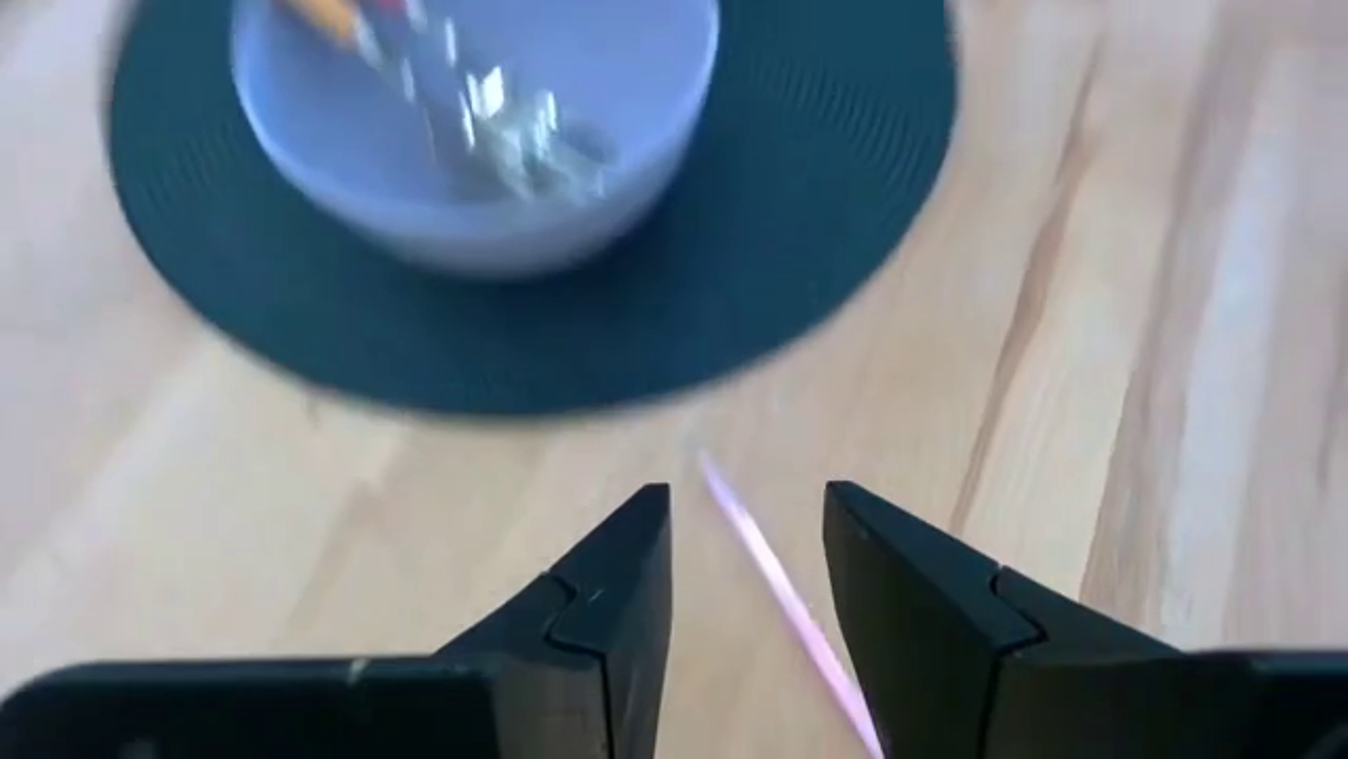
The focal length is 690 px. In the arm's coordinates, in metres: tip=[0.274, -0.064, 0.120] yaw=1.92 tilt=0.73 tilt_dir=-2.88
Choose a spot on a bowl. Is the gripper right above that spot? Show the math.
Bowl: pixel (620, 53)
Going straight down, the gripper lands at: (686, 583)
Error right in the image ≈ -0.026 m
Error up in the image ≈ 0.188 m
Image right, in the arm's axes = (cos(yaw), sin(yaw)) = (cos(1.92), sin(1.92)) = (-0.342, 0.940)
Image up, in the arm's axes = (-sin(yaw), cos(yaw)) = (-0.940, -0.342)
Move = error right × image right + error up × image up = -0.026 × (-0.342, 0.940) + 0.188 × (-0.940, -0.342) = (-0.168, -0.089) m
Goal = tip + move = (0.274, -0.064) + (-0.168, -0.089) = (0.106, -0.153) m
Length of the move = √((-0.168)² + (-0.089)²) = 0.190 m
Lined up (within 0.02 m)? 0.190 ≥ 0.02, so no
